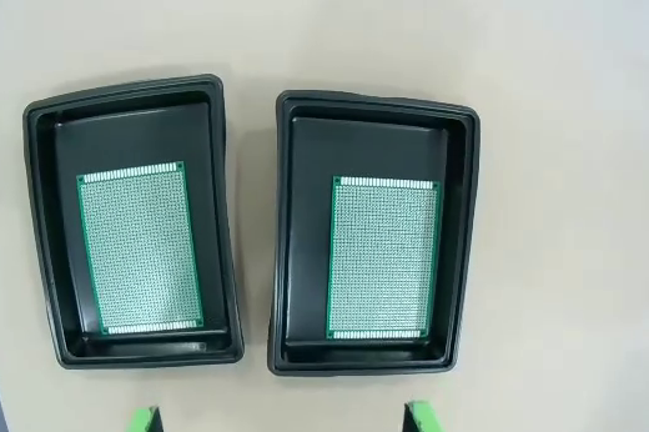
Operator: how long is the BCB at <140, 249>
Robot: ~4.7 in
